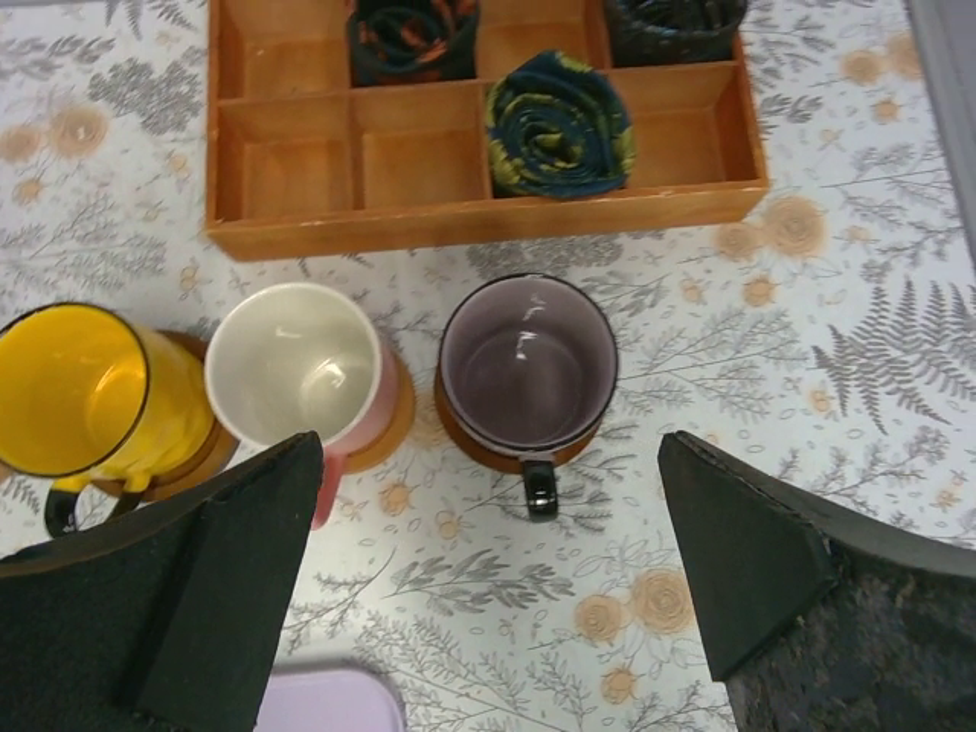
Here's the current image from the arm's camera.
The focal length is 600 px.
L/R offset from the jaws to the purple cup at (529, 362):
Right by 0.02 m
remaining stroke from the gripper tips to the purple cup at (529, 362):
0.16 m
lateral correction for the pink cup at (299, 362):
Left
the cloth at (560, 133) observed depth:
0.38 m
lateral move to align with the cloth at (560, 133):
Right by 0.04 m
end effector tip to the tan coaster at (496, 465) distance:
0.22 m
